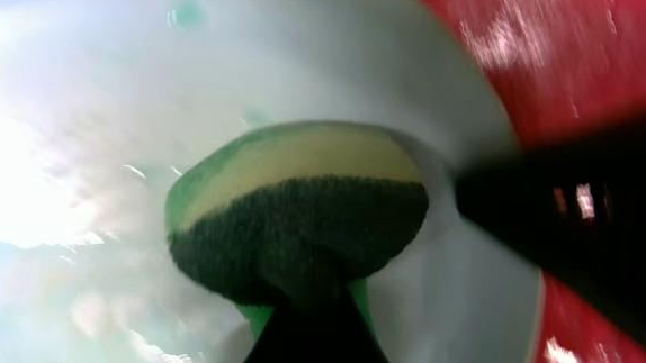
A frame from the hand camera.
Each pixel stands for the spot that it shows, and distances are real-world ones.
Q1. Find the distance between the spot at column 585, row 360 and the spot at column 265, row 57.
A1. 16 centimetres

Q2. Estimate how far the spot at column 124, row 325 lies from the spot at column 120, row 96 in the physical scene.
A2. 6 centimetres

Q3. Which is at less depth: the spot at column 124, row 325 or the spot at column 585, row 360?
A3. the spot at column 124, row 325

Q4. What is the direct line distance between the spot at column 487, row 7 and the spot at column 481, row 268?
A4. 8 centimetres

Q5. Please report the distance between the lens and the spot at column 120, row 96.
A5. 8 centimetres

Q6. Check whether the spot at column 128, row 155 lies at a greater depth than the spot at column 487, row 7. Yes or no?
A6. no

